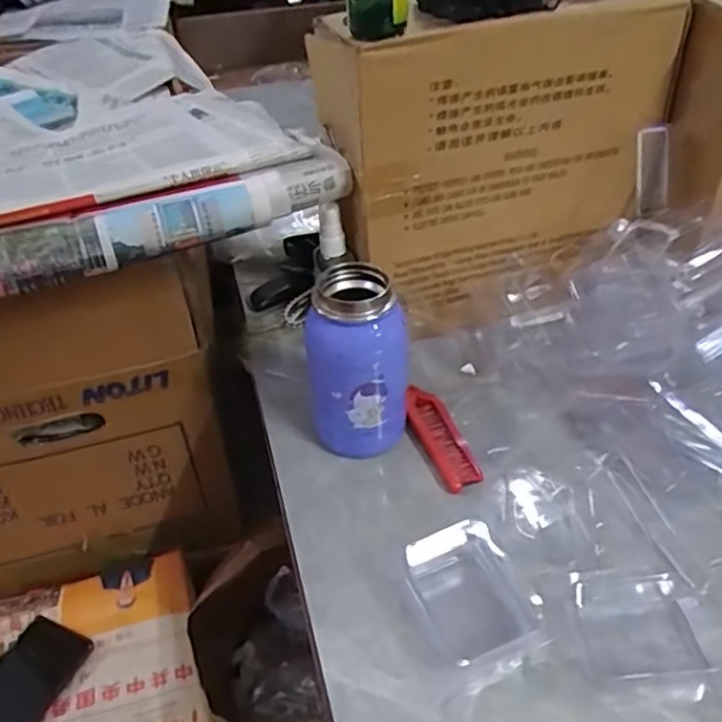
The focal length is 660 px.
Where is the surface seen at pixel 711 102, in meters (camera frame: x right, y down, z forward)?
(0.286, -0.211, 0.535)

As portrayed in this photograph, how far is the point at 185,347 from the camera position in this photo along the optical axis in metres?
0.642

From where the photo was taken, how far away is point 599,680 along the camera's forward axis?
0.382 metres

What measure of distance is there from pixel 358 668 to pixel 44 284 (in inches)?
13.44

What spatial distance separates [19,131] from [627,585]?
78.0 cm

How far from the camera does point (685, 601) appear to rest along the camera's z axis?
41.5 centimetres

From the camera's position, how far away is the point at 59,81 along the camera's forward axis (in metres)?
0.894

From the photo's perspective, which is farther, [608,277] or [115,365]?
[115,365]

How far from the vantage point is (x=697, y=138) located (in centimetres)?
55.3

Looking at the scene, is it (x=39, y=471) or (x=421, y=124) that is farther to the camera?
(x=39, y=471)

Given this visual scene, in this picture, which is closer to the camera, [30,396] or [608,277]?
[608,277]

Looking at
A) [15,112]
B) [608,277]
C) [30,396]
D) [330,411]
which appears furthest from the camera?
[15,112]

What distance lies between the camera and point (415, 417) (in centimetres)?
54.5

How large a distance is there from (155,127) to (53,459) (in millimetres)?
356

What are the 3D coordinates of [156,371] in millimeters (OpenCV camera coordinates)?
(-203, 11, 650)

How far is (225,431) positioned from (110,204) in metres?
0.342

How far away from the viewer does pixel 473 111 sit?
1.699 feet

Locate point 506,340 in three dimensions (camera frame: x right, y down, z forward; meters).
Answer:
(0.130, -0.018, 0.586)

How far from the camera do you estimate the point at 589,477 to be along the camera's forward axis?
484 mm

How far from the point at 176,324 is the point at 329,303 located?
228 millimetres

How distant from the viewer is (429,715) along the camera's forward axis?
0.369 m

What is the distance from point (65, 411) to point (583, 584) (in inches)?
19.41

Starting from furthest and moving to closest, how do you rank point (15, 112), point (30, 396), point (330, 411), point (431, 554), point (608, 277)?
1. point (15, 112)
2. point (30, 396)
3. point (608, 277)
4. point (330, 411)
5. point (431, 554)
